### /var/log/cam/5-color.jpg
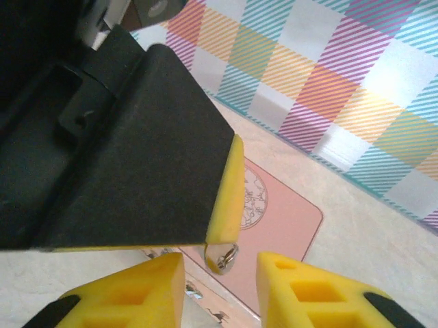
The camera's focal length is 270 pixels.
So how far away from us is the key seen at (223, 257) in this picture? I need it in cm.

10.0 cm

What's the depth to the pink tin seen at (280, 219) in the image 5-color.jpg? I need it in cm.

33.6 cm

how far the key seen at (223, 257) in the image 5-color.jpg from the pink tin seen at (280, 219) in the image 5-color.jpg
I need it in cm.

25.1 cm

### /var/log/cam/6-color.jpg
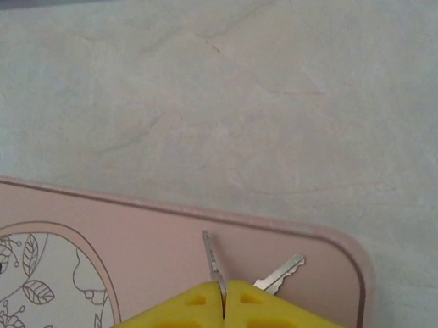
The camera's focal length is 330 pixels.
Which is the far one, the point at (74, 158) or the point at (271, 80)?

the point at (74, 158)

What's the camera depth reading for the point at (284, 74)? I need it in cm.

22.3 cm

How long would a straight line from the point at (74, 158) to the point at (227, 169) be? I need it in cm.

13.2 cm

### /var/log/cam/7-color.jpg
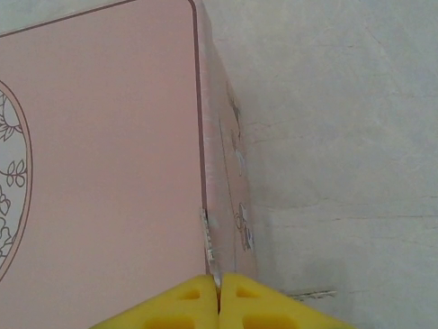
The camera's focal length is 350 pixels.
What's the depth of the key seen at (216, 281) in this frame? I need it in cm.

8.6 cm

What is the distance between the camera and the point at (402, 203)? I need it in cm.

17.3 cm

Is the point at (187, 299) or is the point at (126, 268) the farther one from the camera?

the point at (126, 268)

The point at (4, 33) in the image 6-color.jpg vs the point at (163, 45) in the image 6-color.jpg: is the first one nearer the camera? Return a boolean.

false

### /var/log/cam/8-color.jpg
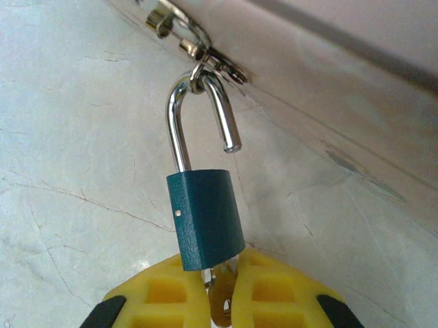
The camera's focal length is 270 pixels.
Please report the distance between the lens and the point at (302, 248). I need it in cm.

10.3 cm

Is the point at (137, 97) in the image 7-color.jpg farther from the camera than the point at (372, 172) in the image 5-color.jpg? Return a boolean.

false

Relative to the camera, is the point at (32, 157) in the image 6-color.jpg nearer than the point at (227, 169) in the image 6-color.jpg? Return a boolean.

false

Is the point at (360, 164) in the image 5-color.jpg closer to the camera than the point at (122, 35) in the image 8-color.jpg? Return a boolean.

false

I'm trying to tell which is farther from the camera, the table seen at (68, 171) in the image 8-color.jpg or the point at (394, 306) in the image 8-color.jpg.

the table seen at (68, 171) in the image 8-color.jpg

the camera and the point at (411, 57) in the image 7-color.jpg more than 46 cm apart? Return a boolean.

false

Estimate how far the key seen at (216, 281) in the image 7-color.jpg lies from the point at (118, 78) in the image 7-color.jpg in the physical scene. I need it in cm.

7.8 cm

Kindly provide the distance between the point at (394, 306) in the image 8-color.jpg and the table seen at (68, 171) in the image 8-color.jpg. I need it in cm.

16.6 cm

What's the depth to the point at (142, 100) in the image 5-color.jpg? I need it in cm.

6.4 cm

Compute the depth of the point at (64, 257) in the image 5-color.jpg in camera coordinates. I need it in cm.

32.1 cm

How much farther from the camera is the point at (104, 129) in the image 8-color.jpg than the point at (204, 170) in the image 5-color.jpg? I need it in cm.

7.4 cm

